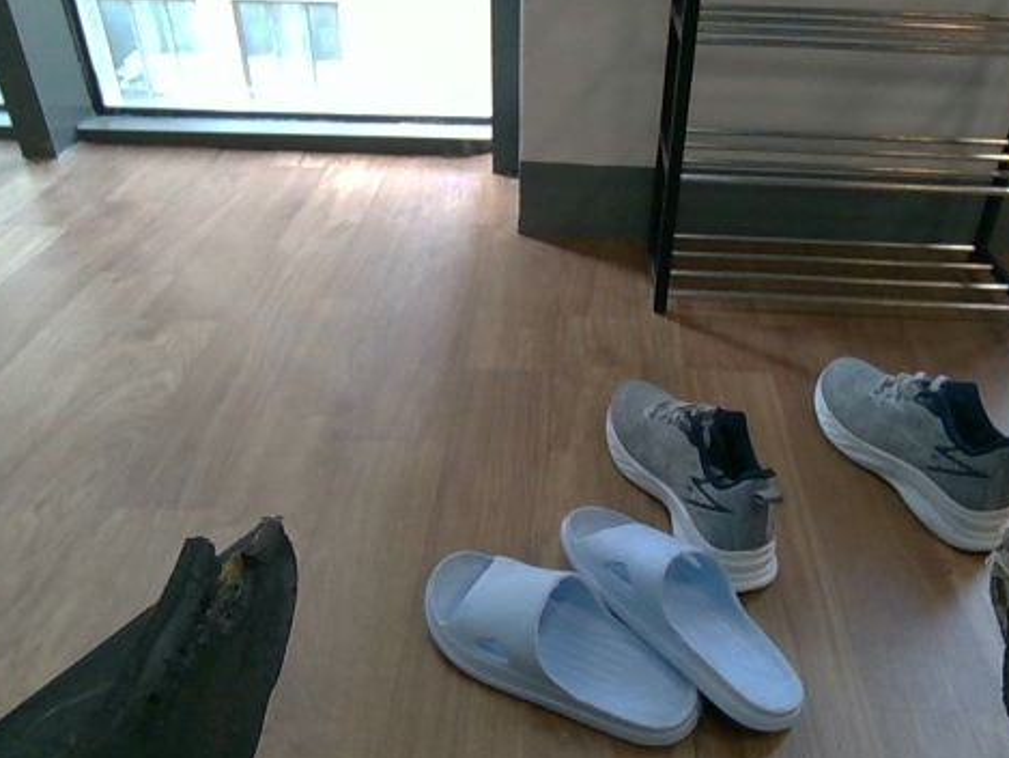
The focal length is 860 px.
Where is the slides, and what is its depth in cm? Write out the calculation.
Pixel: (676, 610)
Edges: (586, 514), (799, 711)
Apparent span = √((799 − 586)² + (711 − 514)²) = 290 px
Physical span ≈ 23.3 cm
Depth = focal length × physical span ÷ apparent span = 860 × 23.3 ÷ 290 = 69.1 cm
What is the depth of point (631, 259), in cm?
125.9
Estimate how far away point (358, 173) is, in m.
1.563
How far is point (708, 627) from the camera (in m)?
0.669
